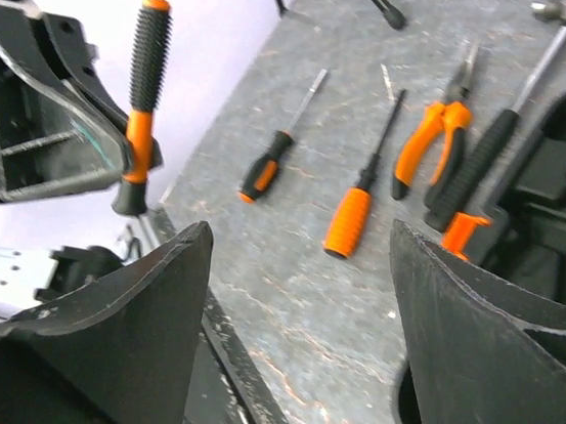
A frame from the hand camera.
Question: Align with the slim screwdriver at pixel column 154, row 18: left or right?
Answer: Left!

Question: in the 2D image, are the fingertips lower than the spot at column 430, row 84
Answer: Yes

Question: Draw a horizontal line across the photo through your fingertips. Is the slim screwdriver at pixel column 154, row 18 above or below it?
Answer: Above

